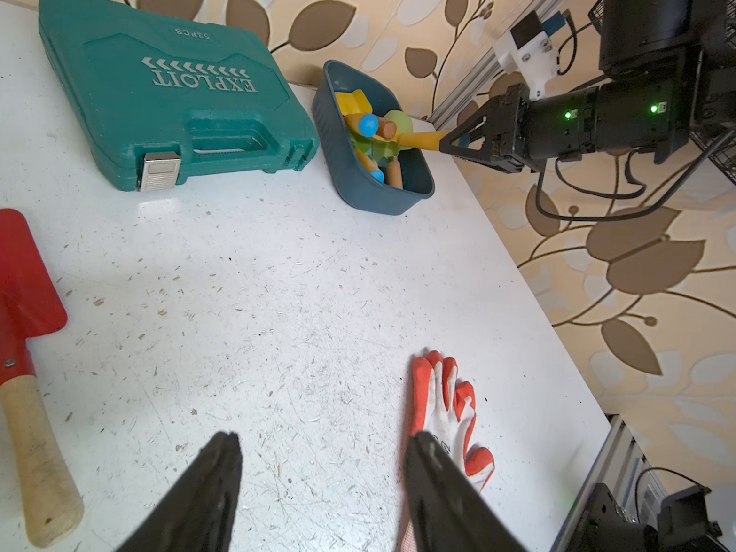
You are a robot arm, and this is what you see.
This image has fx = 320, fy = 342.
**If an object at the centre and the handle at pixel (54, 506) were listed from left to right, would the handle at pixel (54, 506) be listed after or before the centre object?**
before

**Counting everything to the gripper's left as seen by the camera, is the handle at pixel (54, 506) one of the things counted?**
yes

